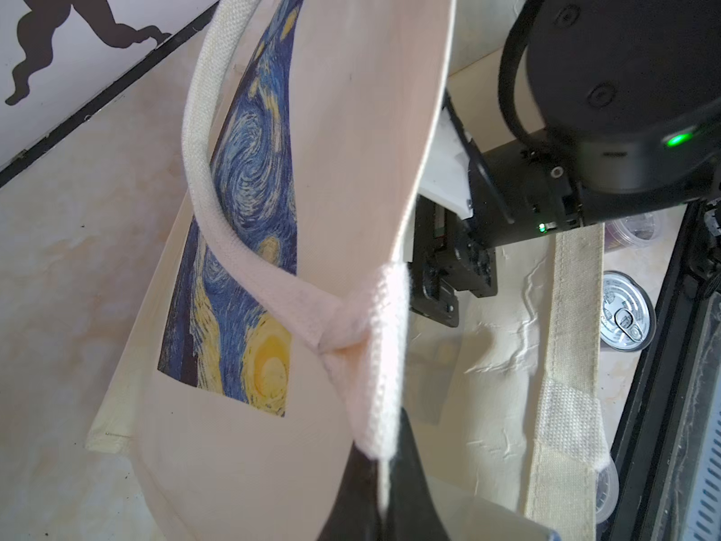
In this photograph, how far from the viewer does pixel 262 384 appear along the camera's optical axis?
16.4cm

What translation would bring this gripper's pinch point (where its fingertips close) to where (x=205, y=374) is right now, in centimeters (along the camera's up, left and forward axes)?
(-1.3, 10.1, 9.8)

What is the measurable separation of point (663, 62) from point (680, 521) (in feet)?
1.495

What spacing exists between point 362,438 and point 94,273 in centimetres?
38.0

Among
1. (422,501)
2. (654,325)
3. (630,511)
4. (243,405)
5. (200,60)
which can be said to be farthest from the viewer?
(630,511)

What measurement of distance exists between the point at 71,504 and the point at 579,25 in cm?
45.7

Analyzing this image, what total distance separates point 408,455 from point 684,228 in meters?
0.569

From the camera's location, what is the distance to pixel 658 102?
0.081 meters

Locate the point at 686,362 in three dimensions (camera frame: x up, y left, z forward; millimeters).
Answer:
(-107, -404, 354)

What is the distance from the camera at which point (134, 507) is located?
28.5 cm

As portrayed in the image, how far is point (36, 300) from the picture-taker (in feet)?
1.049

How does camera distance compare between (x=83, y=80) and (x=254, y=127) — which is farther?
(x=83, y=80)

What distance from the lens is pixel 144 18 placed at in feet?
1.318

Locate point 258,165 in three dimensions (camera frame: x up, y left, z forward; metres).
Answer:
(0.059, 0.060, 0.182)

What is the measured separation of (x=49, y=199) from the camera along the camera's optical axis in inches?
13.59

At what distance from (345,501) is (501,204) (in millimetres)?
146

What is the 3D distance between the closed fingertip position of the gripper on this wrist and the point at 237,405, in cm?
11.1

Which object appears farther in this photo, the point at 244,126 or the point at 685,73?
the point at 244,126

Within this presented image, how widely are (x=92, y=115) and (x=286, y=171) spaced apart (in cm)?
38.6

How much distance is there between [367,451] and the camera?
0.232 feet

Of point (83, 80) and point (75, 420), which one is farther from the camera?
point (83, 80)

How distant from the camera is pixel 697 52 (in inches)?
2.95

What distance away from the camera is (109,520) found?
0.925ft

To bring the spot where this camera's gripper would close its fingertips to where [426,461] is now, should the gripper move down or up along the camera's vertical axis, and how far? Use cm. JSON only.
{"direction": "down", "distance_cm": 7.6}

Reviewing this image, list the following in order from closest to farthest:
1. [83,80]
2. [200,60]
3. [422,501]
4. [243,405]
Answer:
[422,501] < [243,405] < [200,60] < [83,80]

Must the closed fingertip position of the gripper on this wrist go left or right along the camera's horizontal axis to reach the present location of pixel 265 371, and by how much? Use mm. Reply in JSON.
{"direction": "left", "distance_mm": 55}

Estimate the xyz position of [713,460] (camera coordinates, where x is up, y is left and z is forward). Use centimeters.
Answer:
(-20.2, -40.1, 32.7)
